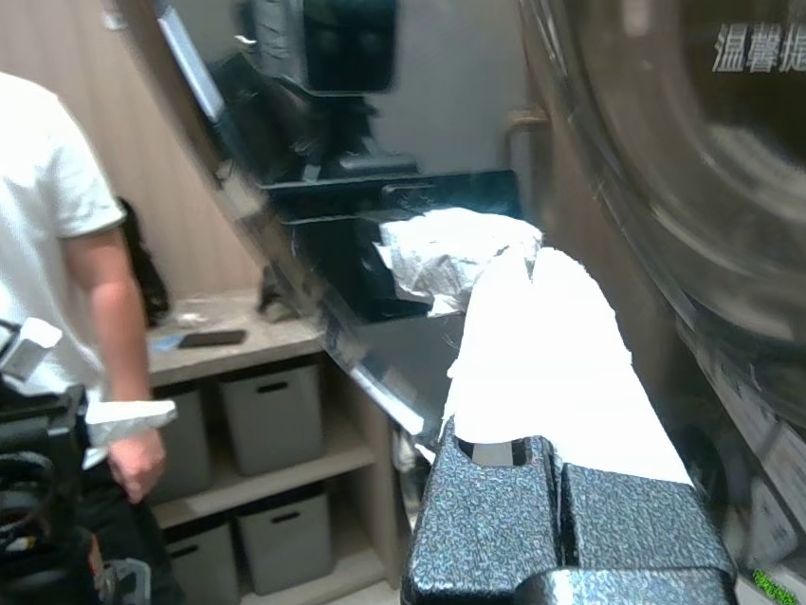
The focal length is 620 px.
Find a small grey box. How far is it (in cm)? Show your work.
Position in the image: (272, 402)
Edges: (230, 430), (321, 412)
Size in the image = √((321 - 230)² + (430 - 412)²) = 93 px
True size ≈ 24.4 cm
Depth = focal length × true size / size in the image = 620 × 24.4 / 93 = 162.7 cm
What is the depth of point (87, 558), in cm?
61.1
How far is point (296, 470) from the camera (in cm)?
174.2
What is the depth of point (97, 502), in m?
1.116
